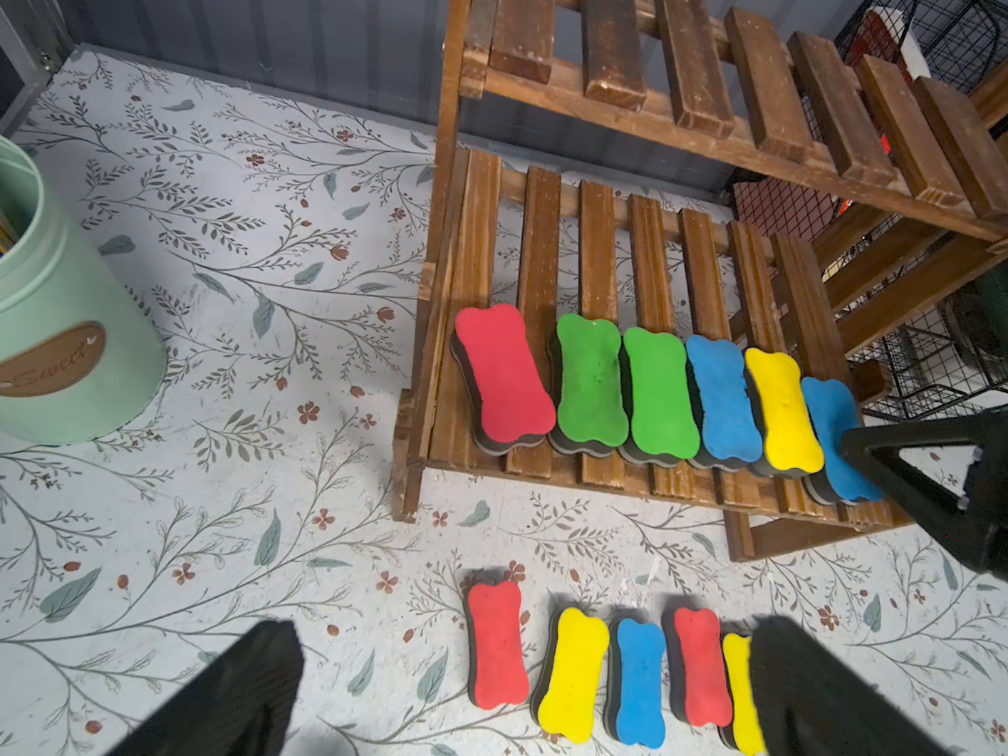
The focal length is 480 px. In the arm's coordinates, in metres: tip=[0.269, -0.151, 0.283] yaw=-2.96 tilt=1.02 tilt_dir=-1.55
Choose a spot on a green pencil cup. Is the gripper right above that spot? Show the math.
Green pencil cup: at (30, 340)
Spot straight below the gripper: (417, 660)
Gap right in the picture: about -0.218 m
Gap up in the picture: about 0.132 m
Picture right, in the arm's axes = (cos(yaw), sin(yaw)) = (cos(-2.96), sin(-2.96)) = (-0.984, -0.181)
Picture up, in the arm's axes = (-sin(yaw), cos(yaw)) = (0.181, -0.984)
Move = gap right * picture right + gap up * picture up = -0.218 * (-0.984, -0.181) + 0.132 * (0.181, -0.984) = (0.238, -0.090) m
Target = tip + move = (0.269, -0.151) + (0.238, -0.090) = (0.507, -0.241) m
Distance to move = sqrt(0.238^2 + (-0.090)^2) = 0.254 m
Lined up (within 0.02 m)? 0.254 >= 0.02, so no
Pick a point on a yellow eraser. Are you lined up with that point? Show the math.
Yellow eraser: at (582, 633)
Spot straight below the gripper: (417, 660)
Gap right in the picture: about 0.112 m
Gap up in the picture: about 0.016 m
Picture right, in the arm's axes = (cos(yaw), sin(yaw)) = (cos(-2.96), sin(-2.96)) = (-0.984, -0.181)
Picture up, in the arm's axes = (-sin(yaw), cos(yaw)) = (0.181, -0.984)
Move = gap right * picture right + gap up * picture up = 0.112 * (-0.984, -0.181) + 0.016 * (0.181, -0.984) = (-0.107, -0.036) m
Target = tip + move = (0.269, -0.151) + (-0.107, -0.036) = (0.162, -0.187) m
Distance to move = sqrt((-0.107)^2 + (-0.036)^2) = 0.113 m
Lined up (within 0.02 m)? 0.113 >= 0.02, so no
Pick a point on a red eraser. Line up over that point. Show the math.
Red eraser: at (491, 601)
Spot straight below the gripper: (417, 660)
Gap right in the picture: about 0.046 m
Gap up in the picture: about 0.034 m
Picture right, in the arm's axes = (cos(yaw), sin(yaw)) = (cos(-2.96), sin(-2.96)) = (-0.984, -0.181)
Picture up, in the arm's axes = (-sin(yaw), cos(yaw)) = (0.181, -0.984)
Move = gap right * picture right + gap up * picture up = 0.046 * (-0.984, -0.181) + 0.034 * (0.181, -0.984) = (-0.039, -0.042) m
Target = tip + move = (0.269, -0.151) + (-0.039, -0.042) = (0.230, -0.193) m
Distance to move = sqrt((-0.039)^2 + (-0.042)^2) = 0.057 m
Lined up to begin with (within 0.02 m)? 0.057 >= 0.02, so no
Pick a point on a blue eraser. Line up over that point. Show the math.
Blue eraser: at (639, 722)
Spot straight below the gripper: (417, 660)
Gap right in the picture: about 0.149 m
Gap up in the picture: about -0.034 m
Picture right, in the arm's axes = (cos(yaw), sin(yaw)) = (cos(-2.96), sin(-2.96)) = (-0.984, -0.181)
Picture up, in the arm's axes = (-sin(yaw), cos(yaw)) = (0.181, -0.984)
Move = gap right * picture right + gap up * picture up = 0.149 * (-0.984, -0.181) + (-0.034) * (0.181, -0.984) = (-0.153, 0.006) m
Target = tip + move = (0.269, -0.151) + (-0.153, 0.006) = (0.116, -0.145) m
Distance to move = sqrt((-0.153)^2 + 0.006^2) = 0.153 m
Lined up to begin with (within 0.02 m)? 0.153 >= 0.02, so no
